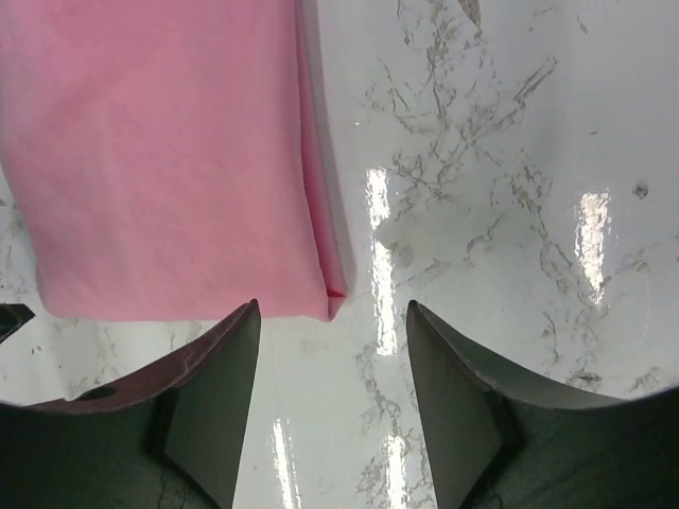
How far into the scene is the spot at column 155, row 266, counting from the camera? (in cm) Round it.
Looks like 24 cm.
What distance is the spot at column 357, row 393 from the camera at? (in cm) Round it.
23 cm.
Which is closer to where the photo was taken from, the spot at column 188, row 84 or the spot at column 27, row 314?
The spot at column 188, row 84 is closest.
